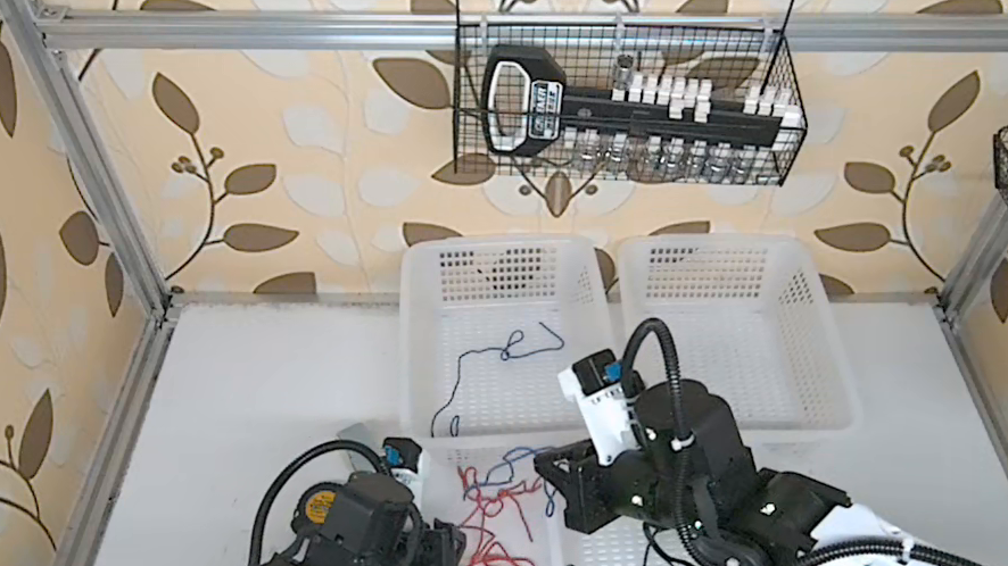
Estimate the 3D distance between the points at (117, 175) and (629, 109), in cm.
69.0
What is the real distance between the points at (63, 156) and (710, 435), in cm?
88.4
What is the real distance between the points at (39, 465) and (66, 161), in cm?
38.0
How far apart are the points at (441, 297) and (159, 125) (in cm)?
42.1
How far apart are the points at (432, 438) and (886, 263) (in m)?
0.689
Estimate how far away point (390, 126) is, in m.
1.027
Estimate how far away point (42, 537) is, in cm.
99.8
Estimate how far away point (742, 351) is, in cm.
116.8
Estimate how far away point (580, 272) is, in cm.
116.2
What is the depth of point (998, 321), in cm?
117.3
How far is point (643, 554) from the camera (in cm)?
95.7
